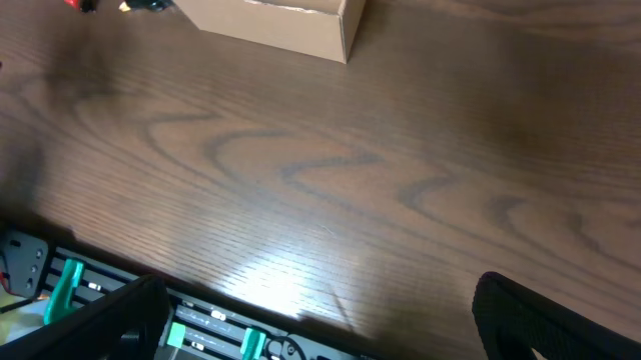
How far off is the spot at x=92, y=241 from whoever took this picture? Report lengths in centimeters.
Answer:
That's 40.3 cm.
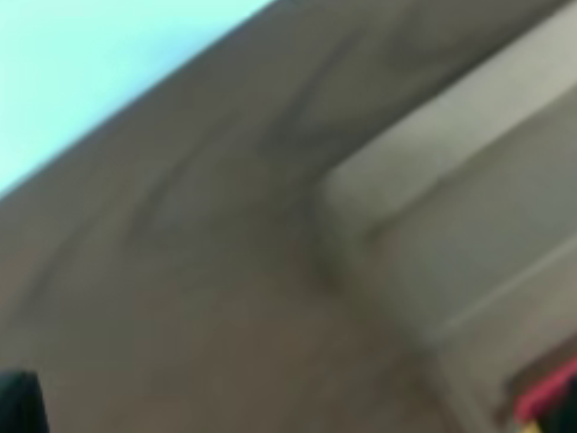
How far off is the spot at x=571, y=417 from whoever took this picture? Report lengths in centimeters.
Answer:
That's 9.0 cm.
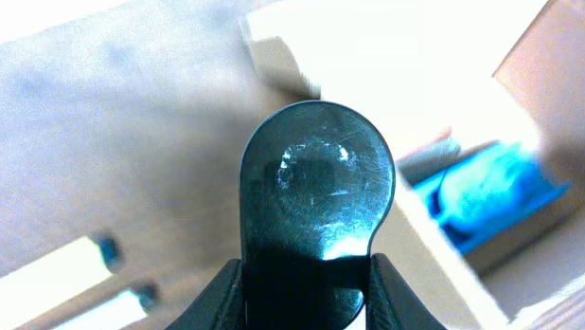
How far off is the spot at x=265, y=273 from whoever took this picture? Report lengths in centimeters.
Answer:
That's 8.4 cm.
